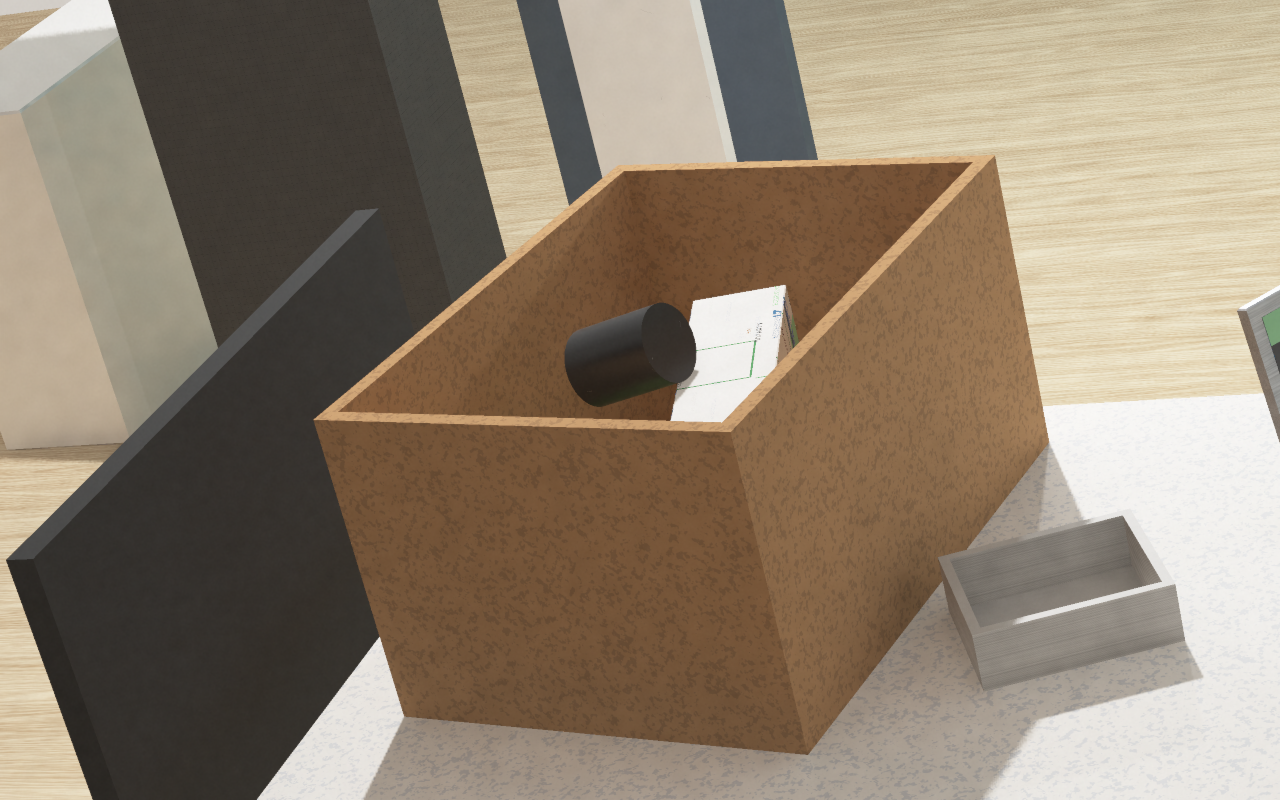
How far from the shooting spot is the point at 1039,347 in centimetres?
413.3

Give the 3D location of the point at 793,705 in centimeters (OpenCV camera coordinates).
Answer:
(9.2, 18.2, 171.6)

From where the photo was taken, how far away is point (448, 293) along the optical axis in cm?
412.3

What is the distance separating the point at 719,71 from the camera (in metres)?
3.612

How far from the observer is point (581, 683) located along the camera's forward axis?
5.881 feet

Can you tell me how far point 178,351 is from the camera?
15.515ft

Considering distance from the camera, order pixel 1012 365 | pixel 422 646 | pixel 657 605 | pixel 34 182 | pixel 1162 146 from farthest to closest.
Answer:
1. pixel 1162 146
2. pixel 34 182
3. pixel 1012 365
4. pixel 422 646
5. pixel 657 605

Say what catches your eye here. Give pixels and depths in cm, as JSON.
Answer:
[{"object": "cylinder", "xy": [630, 355], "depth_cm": 183.0}]

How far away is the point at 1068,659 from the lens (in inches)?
68.72

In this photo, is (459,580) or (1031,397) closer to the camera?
(459,580)

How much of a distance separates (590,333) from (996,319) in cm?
28.8

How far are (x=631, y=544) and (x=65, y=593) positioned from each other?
36.2 centimetres

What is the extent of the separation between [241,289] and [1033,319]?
3.830 feet

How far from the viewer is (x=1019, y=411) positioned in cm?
198.5

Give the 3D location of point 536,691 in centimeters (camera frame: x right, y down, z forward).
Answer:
(-6.5, 18.4, 181.5)

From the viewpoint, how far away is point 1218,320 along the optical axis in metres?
4.077

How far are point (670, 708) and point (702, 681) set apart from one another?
36 mm

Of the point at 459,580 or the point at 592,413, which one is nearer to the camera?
the point at 459,580
